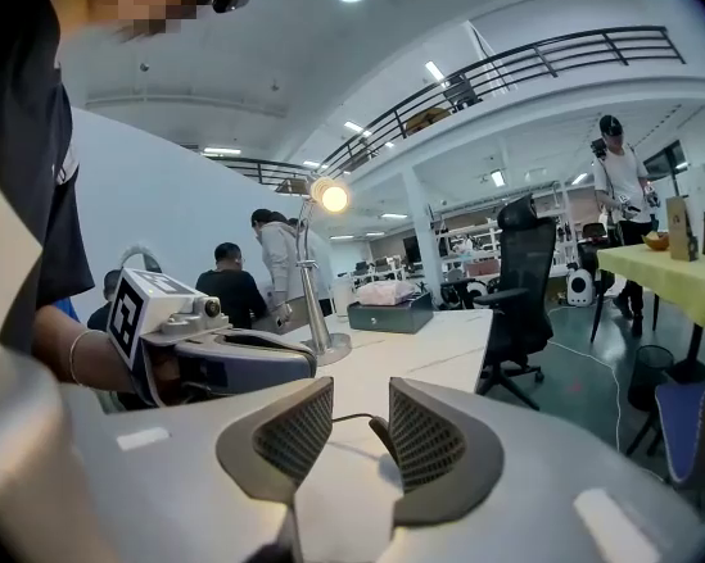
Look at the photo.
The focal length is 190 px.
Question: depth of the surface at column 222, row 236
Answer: about 174 cm

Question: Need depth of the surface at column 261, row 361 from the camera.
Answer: about 12 cm

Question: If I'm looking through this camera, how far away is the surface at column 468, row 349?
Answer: about 34 cm

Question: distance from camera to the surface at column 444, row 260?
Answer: about 284 cm

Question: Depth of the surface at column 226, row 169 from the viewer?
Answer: about 182 cm

